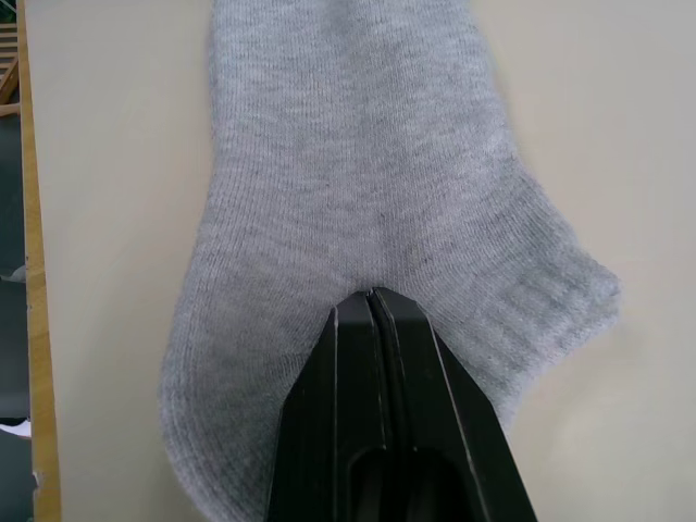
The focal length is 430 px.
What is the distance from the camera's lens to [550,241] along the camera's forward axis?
3.58 inches

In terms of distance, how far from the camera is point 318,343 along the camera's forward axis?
0.229 feet

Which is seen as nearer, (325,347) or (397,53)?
(325,347)

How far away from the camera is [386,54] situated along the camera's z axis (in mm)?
114

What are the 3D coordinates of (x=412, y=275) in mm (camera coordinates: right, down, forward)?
(14, 4, 96)

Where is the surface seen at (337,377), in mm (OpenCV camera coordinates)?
(-2, 18, 63)

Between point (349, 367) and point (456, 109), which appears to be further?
point (456, 109)

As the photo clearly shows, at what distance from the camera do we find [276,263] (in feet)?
0.303

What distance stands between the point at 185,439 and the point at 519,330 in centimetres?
6.6

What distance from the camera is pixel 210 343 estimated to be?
0.079 meters

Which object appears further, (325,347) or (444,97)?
(444,97)

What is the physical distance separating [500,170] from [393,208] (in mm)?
27

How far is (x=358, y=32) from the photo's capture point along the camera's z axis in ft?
0.386

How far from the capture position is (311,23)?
0.122 metres

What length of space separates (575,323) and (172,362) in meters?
0.076

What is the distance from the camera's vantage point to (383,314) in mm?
75

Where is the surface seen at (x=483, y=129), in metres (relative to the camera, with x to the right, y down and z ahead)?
(0.033, -0.032, 0.104)

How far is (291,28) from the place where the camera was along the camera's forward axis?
4.81 inches

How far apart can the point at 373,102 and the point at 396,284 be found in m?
0.049

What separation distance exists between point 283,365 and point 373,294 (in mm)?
23

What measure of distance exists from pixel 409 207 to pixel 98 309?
0.264 feet
